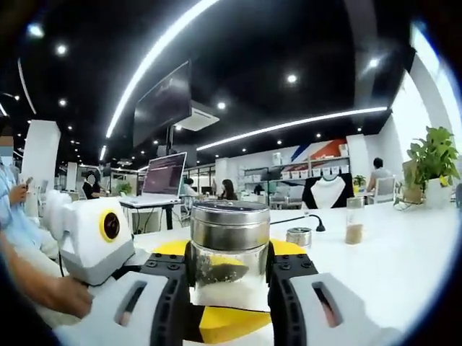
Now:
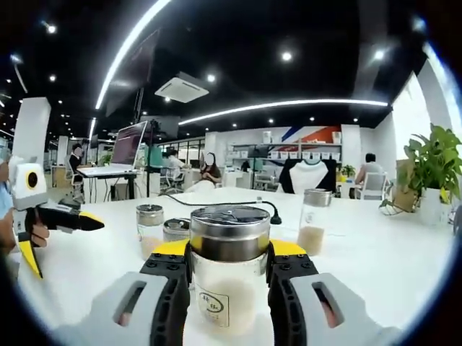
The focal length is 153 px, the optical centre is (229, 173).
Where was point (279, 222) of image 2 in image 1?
[323, 229]
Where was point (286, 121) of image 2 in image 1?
[294, 140]
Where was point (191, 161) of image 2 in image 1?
[203, 188]
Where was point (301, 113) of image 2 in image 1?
[307, 131]
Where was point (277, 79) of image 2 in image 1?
[283, 101]
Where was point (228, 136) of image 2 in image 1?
[238, 161]
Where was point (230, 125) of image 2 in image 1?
[240, 150]
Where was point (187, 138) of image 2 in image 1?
[197, 166]
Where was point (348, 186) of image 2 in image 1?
[361, 195]
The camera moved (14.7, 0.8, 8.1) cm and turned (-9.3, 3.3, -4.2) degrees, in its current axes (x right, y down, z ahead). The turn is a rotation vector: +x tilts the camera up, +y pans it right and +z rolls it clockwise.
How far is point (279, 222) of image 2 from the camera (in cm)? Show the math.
Same point in image 1: (323, 229)
Lens distortion: too large to triangulate
Depth by eye ≈ 39.3 cm
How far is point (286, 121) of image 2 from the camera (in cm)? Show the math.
Same point in image 1: (294, 140)
Lens distortion: too large to triangulate
Depth by eye ≈ 495.3 cm
